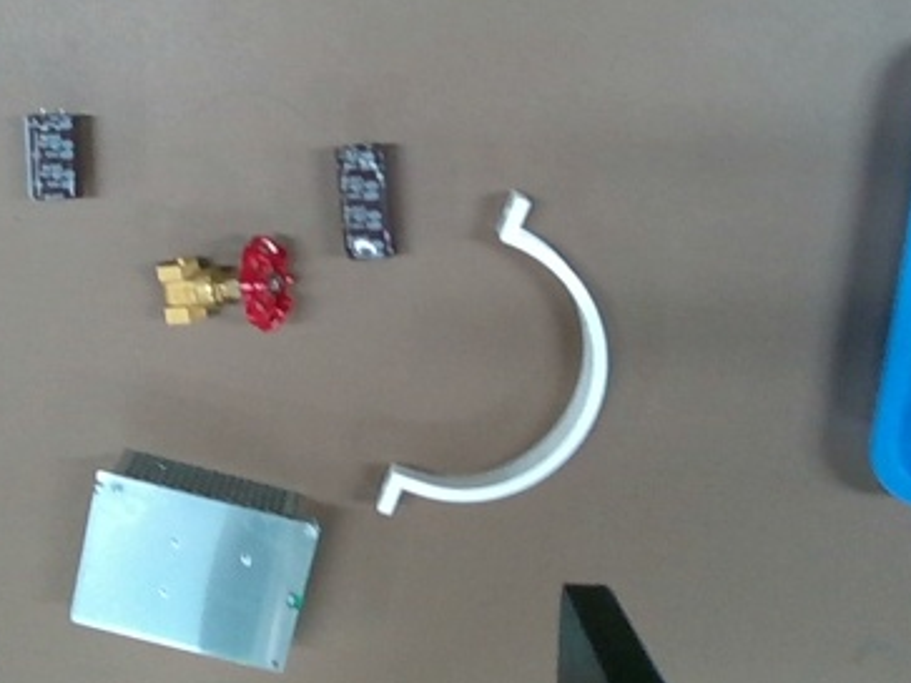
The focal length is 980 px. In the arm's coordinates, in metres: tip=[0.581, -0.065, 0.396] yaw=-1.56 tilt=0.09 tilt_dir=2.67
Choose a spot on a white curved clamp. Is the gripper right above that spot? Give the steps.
White curved clamp: pixel (540, 460)
Spot straight below the gripper: (344, 265)
Gap right in the picture: about 0.111 m
Gap up in the picture: about -0.111 m
Picture right, in the arm's axes = (cos(yaw), sin(yaw)) = (cos(-1.56), sin(-1.56)) = (0.011, -1.000)
Picture up, in the arm's axes = (-sin(yaw), cos(yaw)) = (1.000, 0.011)
Move = gap right * picture right + gap up * picture up = 0.111 * (0.011, -1.000) + (-0.111) * (1.000, 0.011) = (-0.110, -0.112) m
Goal = tip + move = (0.581, -0.065) + (-0.110, -0.112) = (0.471, -0.177) m
Distance to move = sqrt((-0.110)^2 + (-0.112)^2) = 0.157 m
Lined up (within 0.02 m)? 0.157 >= 0.02, so no
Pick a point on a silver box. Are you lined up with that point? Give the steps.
Silver box: pixel (194, 553)
Spot straight below the gripper: (344, 265)
Gap right in the picture: about -0.087 m
Gap up in the picture: about -0.161 m
Picture right, in the arm's axes = (cos(yaw), sin(yaw)) = (cos(-1.56), sin(-1.56)) = (0.011, -1.000)
Picture up, in the arm's axes = (-sin(yaw), cos(yaw)) = (1.000, 0.011)
Move = gap right * picture right + gap up * picture up = -0.087 * (0.011, -1.000) + (-0.161) * (1.000, 0.011) = (-0.162, 0.085) m
Goal = tip + move = (0.581, -0.065) + (-0.162, 0.085) = (0.419, 0.020) m
Distance to move = sqrt((-0.162)^2 + 0.085^2) = 0.183 m
Lined up (within 0.02 m)? 0.183 >= 0.02, so no
